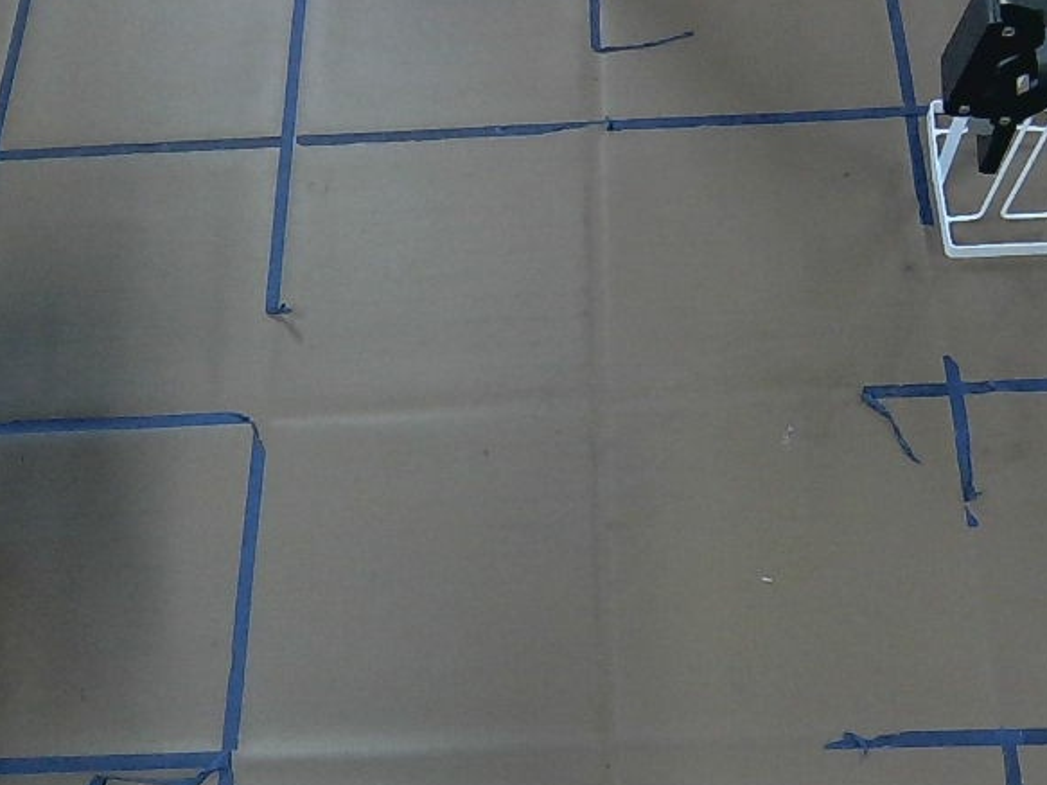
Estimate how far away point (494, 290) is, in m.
0.929
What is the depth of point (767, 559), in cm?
83.2
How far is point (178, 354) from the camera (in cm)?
92.0
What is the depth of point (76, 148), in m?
0.999
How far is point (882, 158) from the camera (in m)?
0.952
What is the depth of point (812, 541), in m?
0.833
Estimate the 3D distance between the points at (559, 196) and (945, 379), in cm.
31.6
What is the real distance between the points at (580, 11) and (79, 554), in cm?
57.7
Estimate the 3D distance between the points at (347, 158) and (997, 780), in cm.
64.7
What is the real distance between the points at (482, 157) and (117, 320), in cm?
30.2
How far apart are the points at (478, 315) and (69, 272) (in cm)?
31.8
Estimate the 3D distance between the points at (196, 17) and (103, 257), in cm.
23.8
